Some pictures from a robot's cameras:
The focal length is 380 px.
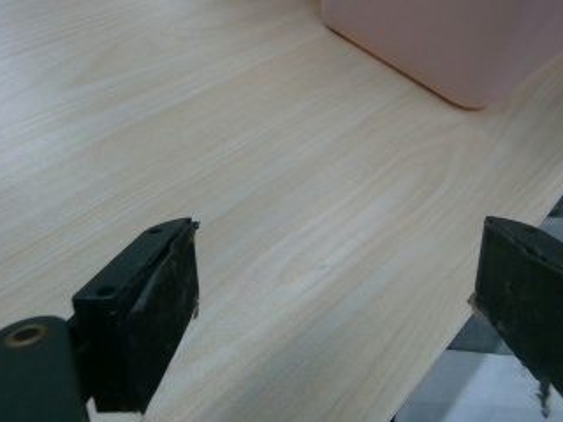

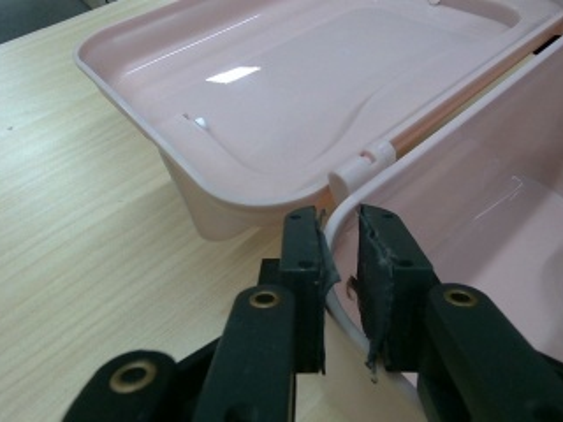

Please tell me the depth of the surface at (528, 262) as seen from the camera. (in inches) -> 8.6 inches.
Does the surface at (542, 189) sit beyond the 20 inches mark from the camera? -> Nope.
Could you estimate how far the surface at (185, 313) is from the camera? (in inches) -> 8.5 inches.
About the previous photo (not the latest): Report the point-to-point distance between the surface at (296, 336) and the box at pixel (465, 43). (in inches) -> 7.9 inches.
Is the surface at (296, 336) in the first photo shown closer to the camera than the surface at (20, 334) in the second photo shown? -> Yep.
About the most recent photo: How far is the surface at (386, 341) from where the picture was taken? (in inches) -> 3.0 inches.
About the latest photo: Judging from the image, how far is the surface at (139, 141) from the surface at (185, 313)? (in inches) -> 5.5 inches.
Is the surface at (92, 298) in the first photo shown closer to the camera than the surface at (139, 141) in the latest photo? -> Yep.
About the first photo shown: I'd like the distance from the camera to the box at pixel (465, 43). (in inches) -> 8.9 inches.
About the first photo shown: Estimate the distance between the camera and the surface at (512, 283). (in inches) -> 3.2 inches.
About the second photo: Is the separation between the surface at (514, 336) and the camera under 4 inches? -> Yep.
